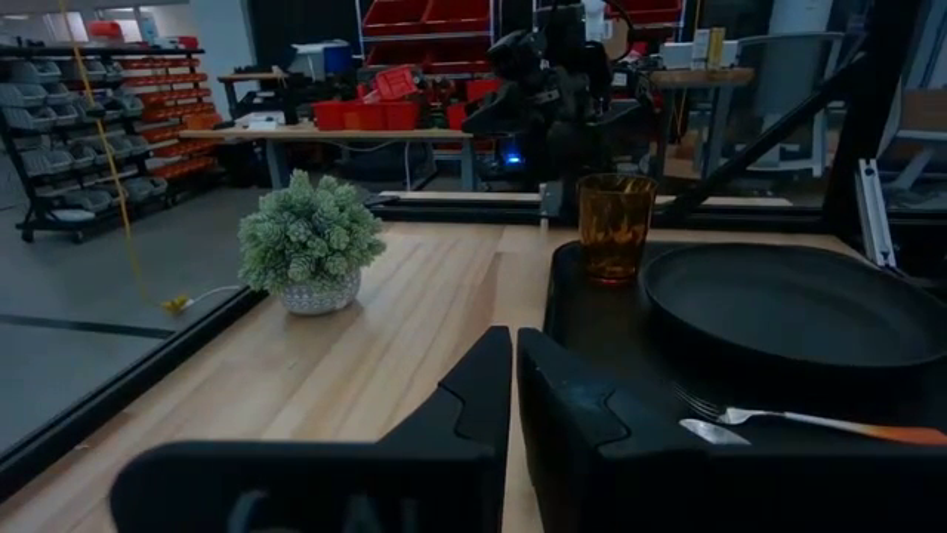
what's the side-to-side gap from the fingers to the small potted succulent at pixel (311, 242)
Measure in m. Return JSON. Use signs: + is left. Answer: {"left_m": 0.166}
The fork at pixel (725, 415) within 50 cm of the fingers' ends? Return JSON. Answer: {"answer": true}
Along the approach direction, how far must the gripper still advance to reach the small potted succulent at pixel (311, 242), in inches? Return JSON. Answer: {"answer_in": 13.1}
